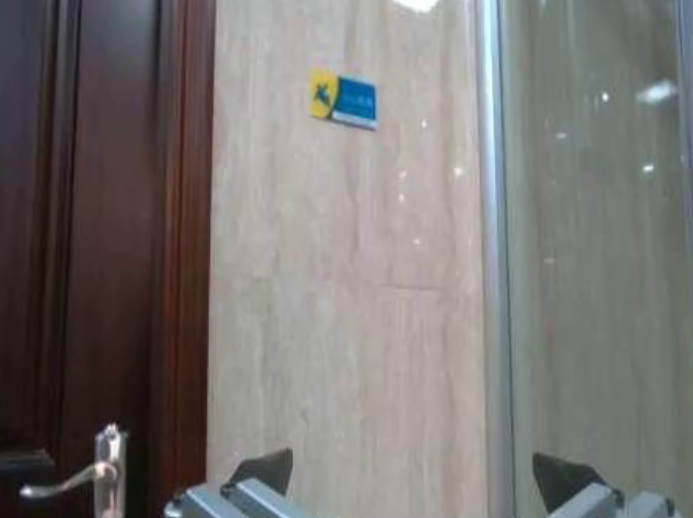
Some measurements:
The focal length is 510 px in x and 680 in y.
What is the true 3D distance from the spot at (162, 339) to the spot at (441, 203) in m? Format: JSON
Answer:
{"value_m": 0.514}
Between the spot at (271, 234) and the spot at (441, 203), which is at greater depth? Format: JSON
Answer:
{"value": "spot at (441, 203)"}
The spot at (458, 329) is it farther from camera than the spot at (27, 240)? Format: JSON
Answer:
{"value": true}
